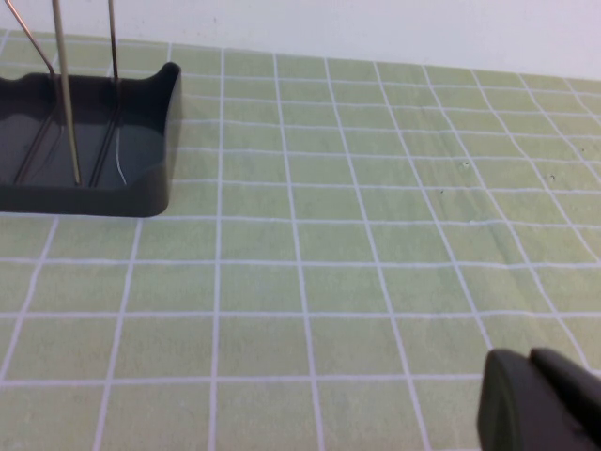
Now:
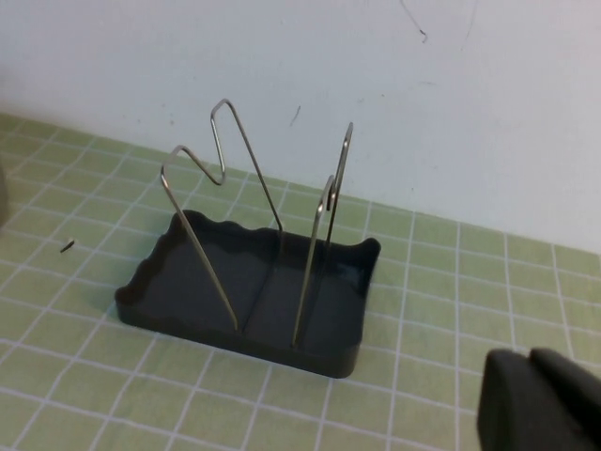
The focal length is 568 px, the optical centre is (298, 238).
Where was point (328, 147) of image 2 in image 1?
out of view
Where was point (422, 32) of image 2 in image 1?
out of view
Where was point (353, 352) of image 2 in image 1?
[159, 178]
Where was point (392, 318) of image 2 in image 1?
[209, 149]
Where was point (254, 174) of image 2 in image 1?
[17, 30]
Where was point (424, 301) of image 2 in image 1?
[245, 129]
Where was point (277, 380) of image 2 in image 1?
[67, 231]
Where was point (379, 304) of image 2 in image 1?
[193, 139]
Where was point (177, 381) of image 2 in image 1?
out of view
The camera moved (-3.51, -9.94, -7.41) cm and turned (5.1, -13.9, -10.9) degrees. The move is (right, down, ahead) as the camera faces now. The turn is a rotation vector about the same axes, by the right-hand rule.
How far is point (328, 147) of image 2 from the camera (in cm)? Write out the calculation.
Match in image 1: out of view, so can't triangulate
Depth ≈ 62.5 cm
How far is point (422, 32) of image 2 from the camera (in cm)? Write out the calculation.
Match in image 1: out of view, so can't triangulate
Depth ≈ 52.5 cm
